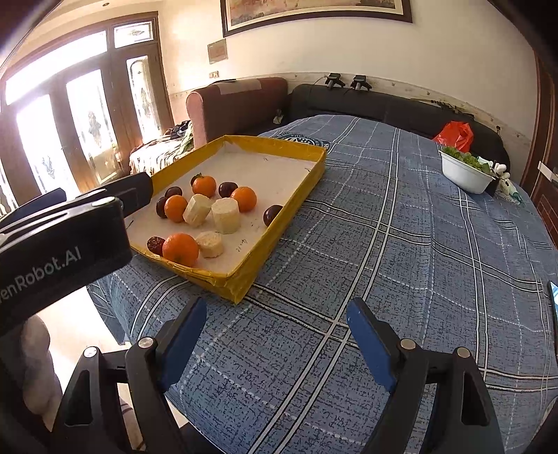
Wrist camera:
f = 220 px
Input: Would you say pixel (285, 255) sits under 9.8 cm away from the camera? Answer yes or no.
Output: no
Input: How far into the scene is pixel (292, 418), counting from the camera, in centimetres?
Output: ~10.4 cm
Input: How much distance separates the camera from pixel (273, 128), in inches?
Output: ~55.9 in
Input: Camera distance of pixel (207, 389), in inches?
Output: ~4.7 in
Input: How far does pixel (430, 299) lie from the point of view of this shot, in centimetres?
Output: ~16.5 cm
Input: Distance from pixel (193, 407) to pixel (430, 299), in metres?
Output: ~0.228 m
